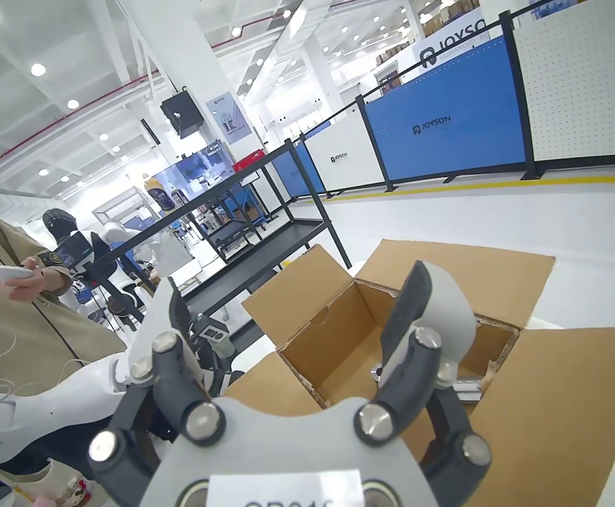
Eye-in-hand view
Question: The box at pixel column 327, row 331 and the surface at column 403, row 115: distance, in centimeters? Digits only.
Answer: 266.6

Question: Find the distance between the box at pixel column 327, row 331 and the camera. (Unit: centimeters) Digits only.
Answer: 48.6

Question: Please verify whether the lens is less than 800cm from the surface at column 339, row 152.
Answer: Yes.

